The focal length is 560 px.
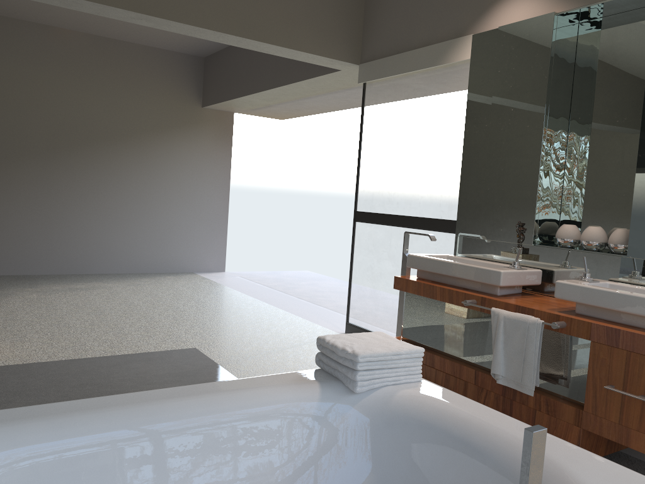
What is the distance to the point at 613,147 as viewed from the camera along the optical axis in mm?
3099

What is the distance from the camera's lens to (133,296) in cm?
592

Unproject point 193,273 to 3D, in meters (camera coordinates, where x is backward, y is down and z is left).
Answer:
(-7.80, 0.52, 1.81)

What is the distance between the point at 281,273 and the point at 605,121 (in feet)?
19.4

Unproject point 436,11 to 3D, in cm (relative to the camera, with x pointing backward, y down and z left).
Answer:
(-399, -160, -81)

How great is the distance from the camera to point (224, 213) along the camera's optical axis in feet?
26.6

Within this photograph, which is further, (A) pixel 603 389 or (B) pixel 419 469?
(A) pixel 603 389

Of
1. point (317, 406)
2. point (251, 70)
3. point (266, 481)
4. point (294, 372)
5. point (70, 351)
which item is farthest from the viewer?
point (251, 70)

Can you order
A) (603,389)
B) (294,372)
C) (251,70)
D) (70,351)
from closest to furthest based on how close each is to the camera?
(294,372), (603,389), (70,351), (251,70)

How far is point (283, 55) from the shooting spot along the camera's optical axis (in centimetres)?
458

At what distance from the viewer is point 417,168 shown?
267 inches

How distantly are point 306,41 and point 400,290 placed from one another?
212cm

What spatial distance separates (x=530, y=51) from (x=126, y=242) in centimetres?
573

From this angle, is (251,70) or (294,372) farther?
(251,70)

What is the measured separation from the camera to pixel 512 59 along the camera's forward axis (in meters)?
3.39

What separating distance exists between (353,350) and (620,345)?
120cm

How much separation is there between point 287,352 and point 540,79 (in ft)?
8.32

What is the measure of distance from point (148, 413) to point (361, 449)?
73 cm

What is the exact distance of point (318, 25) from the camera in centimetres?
447

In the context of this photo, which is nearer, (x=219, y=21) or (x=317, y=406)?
(x=317, y=406)

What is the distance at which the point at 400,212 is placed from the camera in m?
6.96

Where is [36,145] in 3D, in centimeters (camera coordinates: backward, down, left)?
(-671, -109, 343)

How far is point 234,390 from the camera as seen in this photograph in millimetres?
1886
